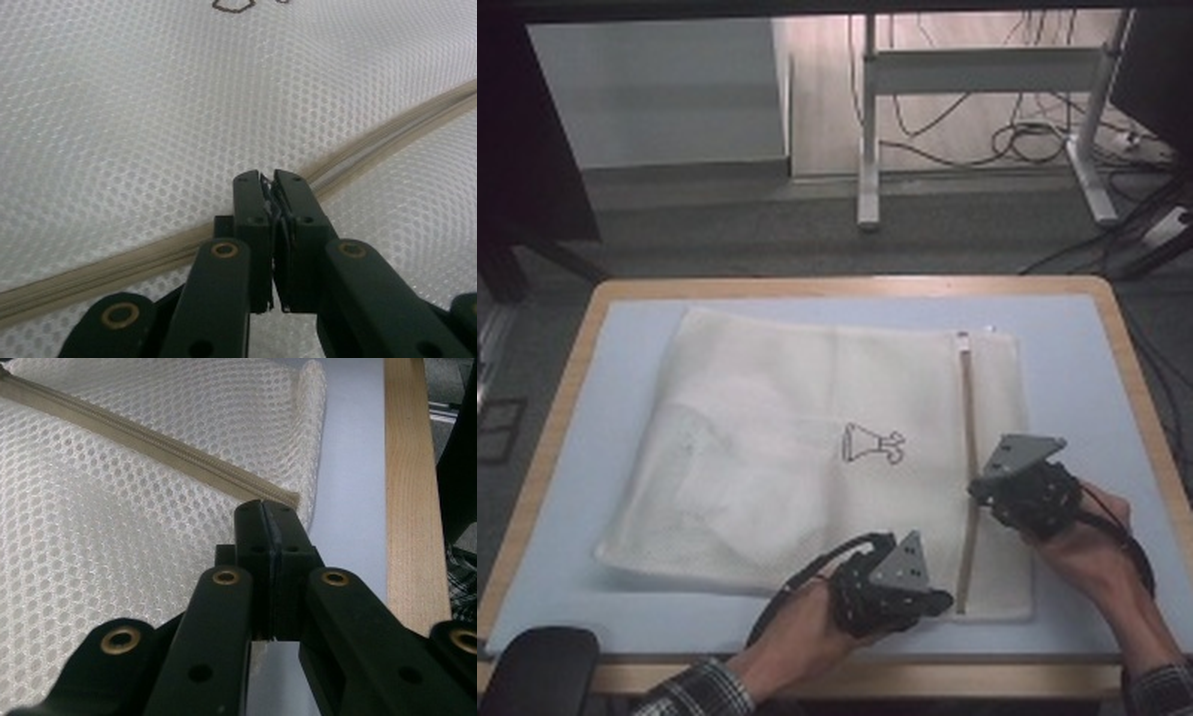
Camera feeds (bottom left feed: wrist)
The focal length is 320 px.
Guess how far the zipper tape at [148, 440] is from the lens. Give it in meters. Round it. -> 0.12
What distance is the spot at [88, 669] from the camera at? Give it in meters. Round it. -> 0.05
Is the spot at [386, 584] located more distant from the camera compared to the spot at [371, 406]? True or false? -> False
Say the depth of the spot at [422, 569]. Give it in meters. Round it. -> 0.13
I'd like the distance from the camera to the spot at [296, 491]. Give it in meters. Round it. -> 0.12
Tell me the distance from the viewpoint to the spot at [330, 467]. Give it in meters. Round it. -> 0.13
